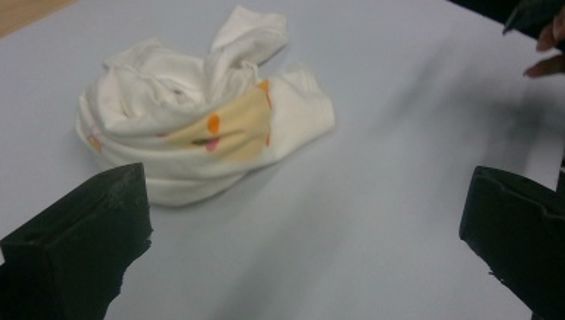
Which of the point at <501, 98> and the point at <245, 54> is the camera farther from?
point at <501, 98>
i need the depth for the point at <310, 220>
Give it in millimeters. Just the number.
236
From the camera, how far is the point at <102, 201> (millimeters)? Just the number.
65
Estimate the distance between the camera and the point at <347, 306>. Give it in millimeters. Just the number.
208
